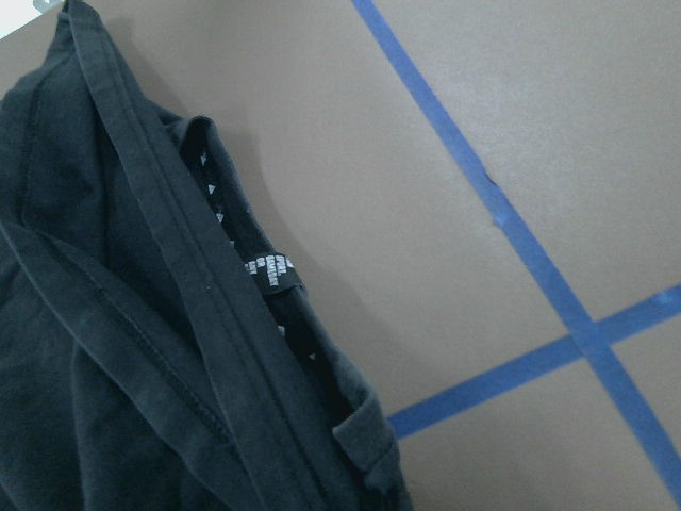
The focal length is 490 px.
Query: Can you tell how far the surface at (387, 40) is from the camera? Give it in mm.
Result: Looks like 285 mm.
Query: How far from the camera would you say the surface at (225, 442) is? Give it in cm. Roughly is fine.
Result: Roughly 19 cm from the viewpoint.
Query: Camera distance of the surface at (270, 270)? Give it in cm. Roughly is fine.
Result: The surface at (270, 270) sits about 22 cm away.
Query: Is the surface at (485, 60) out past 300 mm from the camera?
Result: No
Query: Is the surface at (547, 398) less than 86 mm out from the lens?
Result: No
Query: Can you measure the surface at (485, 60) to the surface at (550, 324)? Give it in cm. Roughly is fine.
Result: 14 cm or so.
